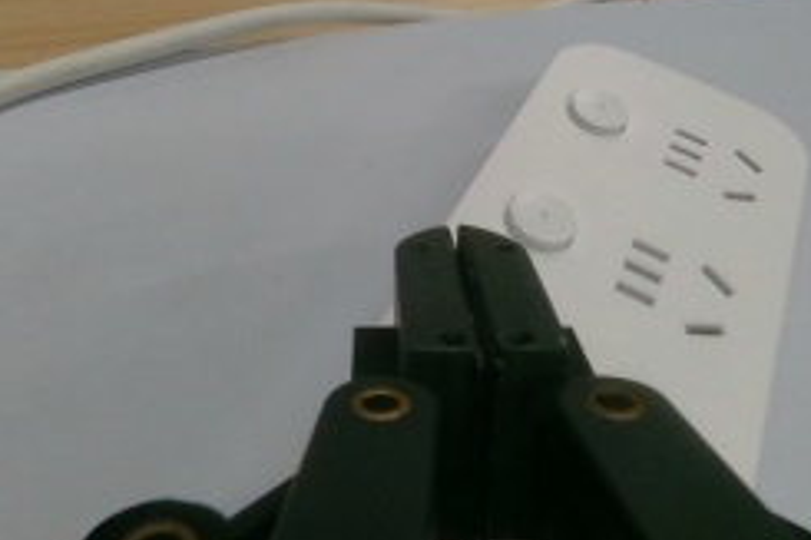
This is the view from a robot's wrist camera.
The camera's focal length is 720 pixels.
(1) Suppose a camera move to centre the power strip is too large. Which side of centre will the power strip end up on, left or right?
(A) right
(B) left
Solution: (B)
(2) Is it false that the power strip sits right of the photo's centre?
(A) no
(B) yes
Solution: (A)
